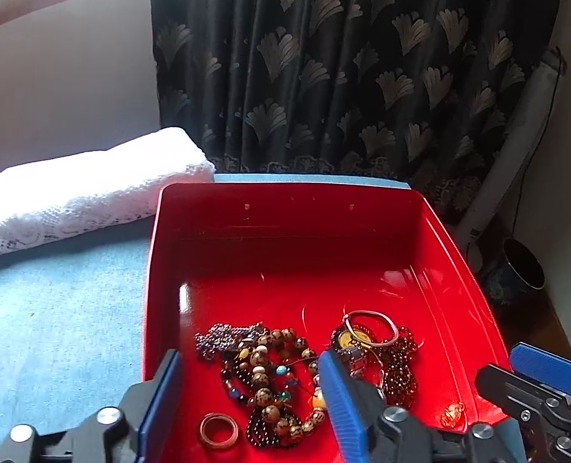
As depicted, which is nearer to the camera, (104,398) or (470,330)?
(104,398)

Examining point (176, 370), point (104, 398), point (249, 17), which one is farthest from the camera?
point (249, 17)

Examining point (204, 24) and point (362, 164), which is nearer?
point (204, 24)

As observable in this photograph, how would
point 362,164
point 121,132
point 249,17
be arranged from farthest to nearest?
point 362,164, point 121,132, point 249,17

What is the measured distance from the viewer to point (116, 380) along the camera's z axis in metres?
0.179

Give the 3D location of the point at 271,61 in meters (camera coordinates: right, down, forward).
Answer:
(-0.024, -0.419, 0.682)

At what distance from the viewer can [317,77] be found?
2.455 ft

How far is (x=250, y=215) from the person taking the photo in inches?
10.99

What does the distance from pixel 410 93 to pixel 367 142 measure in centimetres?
23.3

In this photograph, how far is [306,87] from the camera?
764mm

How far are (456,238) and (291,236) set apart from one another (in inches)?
41.02

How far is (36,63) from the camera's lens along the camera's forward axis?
58.5 centimetres

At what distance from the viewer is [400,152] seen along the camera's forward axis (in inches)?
38.06

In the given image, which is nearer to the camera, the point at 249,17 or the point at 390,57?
the point at 249,17

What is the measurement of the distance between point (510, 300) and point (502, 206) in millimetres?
365

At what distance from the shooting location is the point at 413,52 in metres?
0.763

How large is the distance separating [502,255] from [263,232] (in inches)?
36.24

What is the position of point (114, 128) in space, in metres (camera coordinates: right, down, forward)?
(-0.467, -0.308, 0.747)

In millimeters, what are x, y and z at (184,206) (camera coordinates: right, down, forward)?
(-85, -23, 254)

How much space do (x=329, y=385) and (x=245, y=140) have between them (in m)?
0.778

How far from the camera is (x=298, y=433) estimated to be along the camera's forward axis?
16.5 centimetres

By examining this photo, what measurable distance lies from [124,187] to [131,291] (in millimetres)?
102

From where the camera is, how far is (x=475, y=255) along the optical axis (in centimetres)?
107.2
